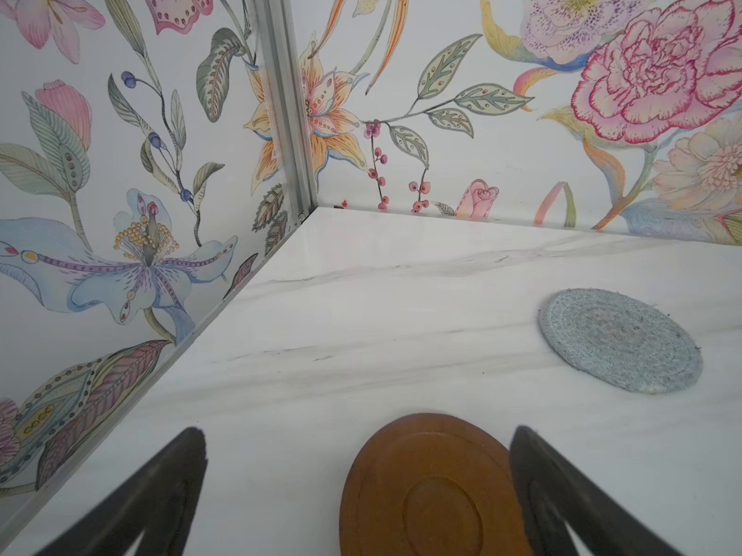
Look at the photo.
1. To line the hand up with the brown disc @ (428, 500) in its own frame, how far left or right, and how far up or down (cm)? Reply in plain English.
The alignment correction needed for the brown disc @ (428, 500) in the gripper frame is 4.1 cm right and 9.6 cm down.
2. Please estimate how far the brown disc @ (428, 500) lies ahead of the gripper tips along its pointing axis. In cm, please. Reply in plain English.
The approach depth from the fingertips to the brown disc @ (428, 500) is about 3.9 cm.
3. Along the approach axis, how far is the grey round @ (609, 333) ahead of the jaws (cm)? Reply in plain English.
The fingertips would come level with the grey round @ (609, 333) after a forward move of 14.8 cm.
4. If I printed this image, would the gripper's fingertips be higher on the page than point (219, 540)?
Yes.
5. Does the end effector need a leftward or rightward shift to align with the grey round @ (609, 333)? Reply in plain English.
From the hand's current position, the grey round @ (609, 333) is to the right.
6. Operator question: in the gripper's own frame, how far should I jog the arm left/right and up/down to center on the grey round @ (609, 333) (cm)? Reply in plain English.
The sideways and vertical offset from the gripper's axis to the grey round @ (609, 333) is 21.4 cm right and 7.5 cm down.
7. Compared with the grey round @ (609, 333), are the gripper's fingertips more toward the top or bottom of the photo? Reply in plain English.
The gripper's fingertips are nearer the bottom of the photo than the grey round @ (609, 333).
